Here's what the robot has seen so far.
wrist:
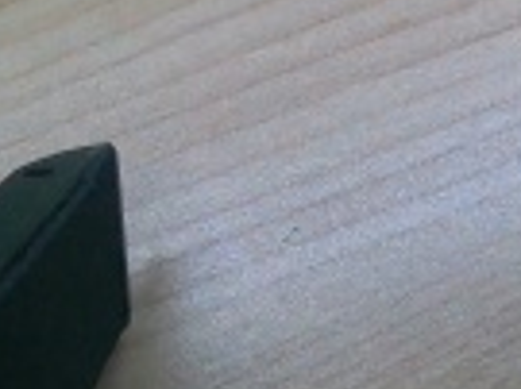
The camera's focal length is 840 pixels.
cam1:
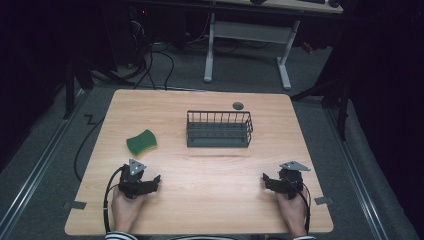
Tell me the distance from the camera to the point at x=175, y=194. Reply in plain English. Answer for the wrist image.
11.4cm, roughly.

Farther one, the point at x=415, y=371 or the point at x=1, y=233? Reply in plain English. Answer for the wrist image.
Probably the point at x=415, y=371.

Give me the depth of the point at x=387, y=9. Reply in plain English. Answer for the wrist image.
I'd say 12.5cm.

